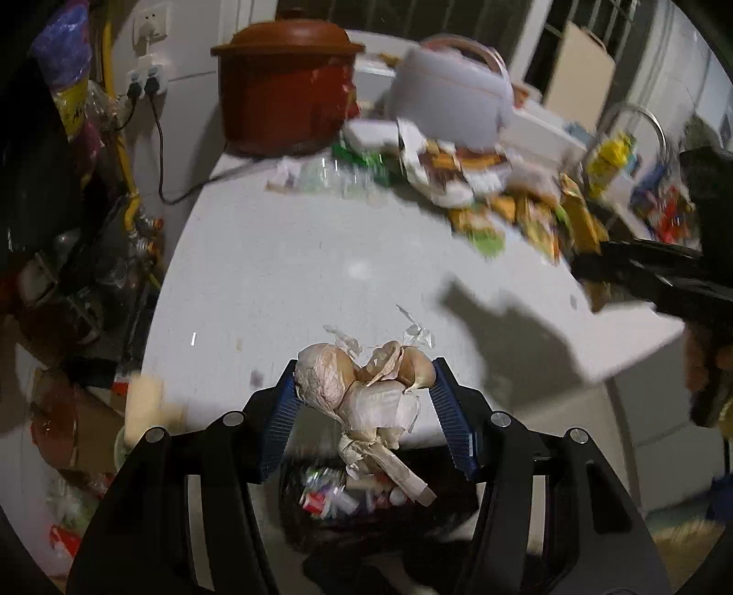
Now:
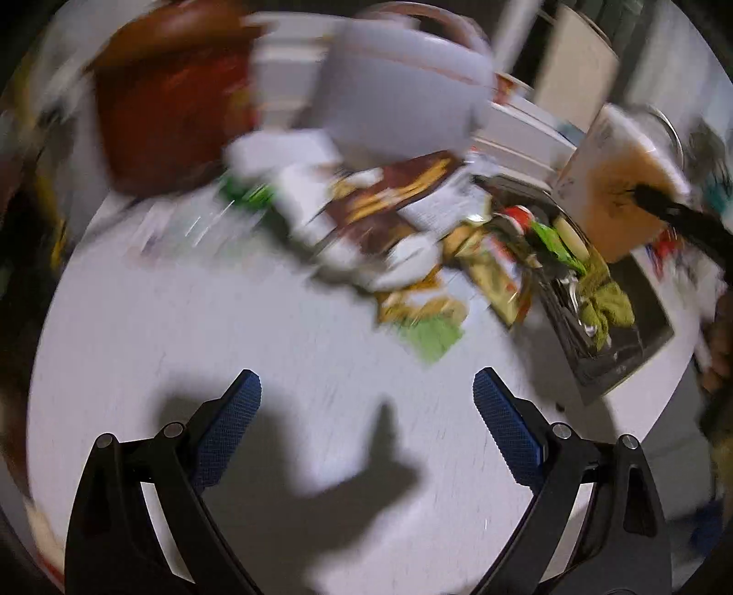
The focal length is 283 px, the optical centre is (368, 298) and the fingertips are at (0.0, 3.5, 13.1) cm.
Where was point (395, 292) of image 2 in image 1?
[462, 215]
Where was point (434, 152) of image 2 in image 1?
[482, 147]
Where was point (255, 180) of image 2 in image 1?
[364, 149]
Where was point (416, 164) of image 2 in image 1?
[471, 151]
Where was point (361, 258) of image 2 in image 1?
[446, 191]
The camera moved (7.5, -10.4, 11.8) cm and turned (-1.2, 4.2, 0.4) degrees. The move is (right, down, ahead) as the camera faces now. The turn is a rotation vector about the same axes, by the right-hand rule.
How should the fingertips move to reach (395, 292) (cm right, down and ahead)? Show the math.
Same point in image 1: (462, 215)
Lens distortion: too large to triangulate
Depth by eye: about 21.4 cm
Right of the camera = (x - centre x) * depth / focal length = (395 - 368) * 21.4 / 283 = 2.0 cm
Down from the camera = (y - centre y) * depth / focal length = (292 - 298) * 21.4 / 283 = -0.5 cm
Offset = (right, down, depth) - fingertips = (2.0, -0.5, 21.4) - (0.0, 3.5, 13.1) = (2.0, -4.0, 8.3) cm
Is that point where the fingertips would close? no
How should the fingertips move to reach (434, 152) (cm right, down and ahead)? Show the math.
Same point in image 1: (482, 147)
Lens distortion: too large to triangulate
Depth by eye: about 25.0 cm
Right of the camera: about 6.6 cm
Down from the camera: about -14.6 cm
Offset = (right, down, depth) - fingertips = (6.6, -14.6, 25.0) - (0.0, 3.5, 13.1) = (6.6, -18.1, 11.9) cm
Is that point where the fingertips would close? no
